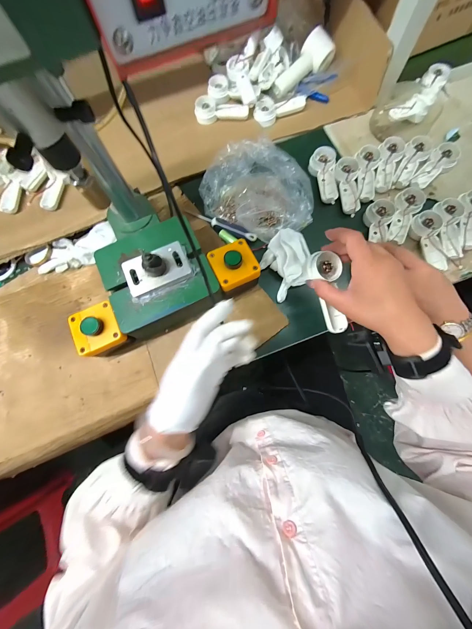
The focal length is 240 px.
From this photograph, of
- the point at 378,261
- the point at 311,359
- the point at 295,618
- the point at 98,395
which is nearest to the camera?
the point at 295,618

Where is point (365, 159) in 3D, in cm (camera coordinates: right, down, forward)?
(24.8, -29.5, 45.1)

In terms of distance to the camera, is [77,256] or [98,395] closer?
[98,395]

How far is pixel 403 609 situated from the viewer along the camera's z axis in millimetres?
152

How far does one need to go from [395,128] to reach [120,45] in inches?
23.39

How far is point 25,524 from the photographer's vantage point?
83.8 cm

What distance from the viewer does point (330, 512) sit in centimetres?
20.5

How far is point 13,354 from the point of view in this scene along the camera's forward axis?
399 millimetres

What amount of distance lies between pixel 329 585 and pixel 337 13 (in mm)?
917

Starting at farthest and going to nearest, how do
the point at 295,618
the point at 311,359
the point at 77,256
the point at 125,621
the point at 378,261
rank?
the point at 311,359 → the point at 77,256 → the point at 378,261 → the point at 125,621 → the point at 295,618

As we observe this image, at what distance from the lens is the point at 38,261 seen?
44.4 centimetres

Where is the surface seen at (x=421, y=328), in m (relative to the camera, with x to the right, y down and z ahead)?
(0.199, 0.015, 0.253)

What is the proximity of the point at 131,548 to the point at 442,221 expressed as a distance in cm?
62.9

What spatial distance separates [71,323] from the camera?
0.35m

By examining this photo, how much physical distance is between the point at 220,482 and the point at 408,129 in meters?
0.71

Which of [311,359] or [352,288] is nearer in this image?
[352,288]

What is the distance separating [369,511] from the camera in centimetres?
20.5

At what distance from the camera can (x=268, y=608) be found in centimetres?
15.7

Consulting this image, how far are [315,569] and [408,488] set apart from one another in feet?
0.39

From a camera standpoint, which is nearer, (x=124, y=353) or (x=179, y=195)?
(x=124, y=353)

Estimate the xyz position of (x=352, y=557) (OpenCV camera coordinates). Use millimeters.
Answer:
(89, 185, 179)

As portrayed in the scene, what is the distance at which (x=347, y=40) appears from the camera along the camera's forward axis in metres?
0.51

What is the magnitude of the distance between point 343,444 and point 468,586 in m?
0.13
